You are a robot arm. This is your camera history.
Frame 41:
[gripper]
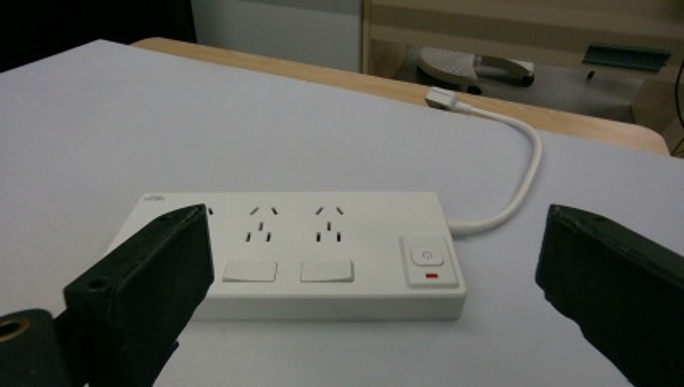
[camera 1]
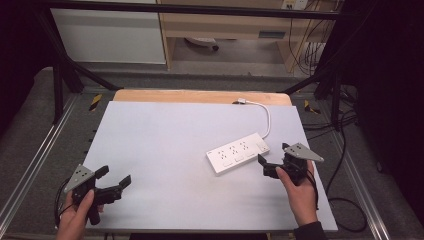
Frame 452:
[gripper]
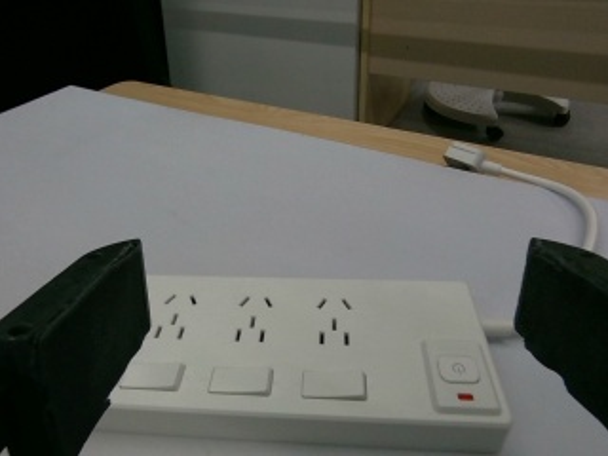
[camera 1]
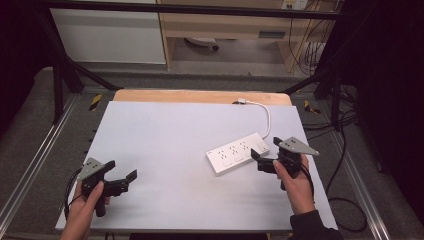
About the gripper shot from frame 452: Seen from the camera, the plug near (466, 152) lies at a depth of 0.387 meters.
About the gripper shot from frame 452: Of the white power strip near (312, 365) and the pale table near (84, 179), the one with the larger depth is the pale table.
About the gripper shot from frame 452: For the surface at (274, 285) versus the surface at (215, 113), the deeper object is the surface at (215, 113).
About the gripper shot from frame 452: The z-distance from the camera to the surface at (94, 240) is 0.322 meters.
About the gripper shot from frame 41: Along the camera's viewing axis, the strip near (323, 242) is 0.215 meters out.
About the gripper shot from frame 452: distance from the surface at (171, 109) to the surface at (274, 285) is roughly 0.374 meters
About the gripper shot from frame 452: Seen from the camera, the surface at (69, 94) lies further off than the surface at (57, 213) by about 0.240 meters.
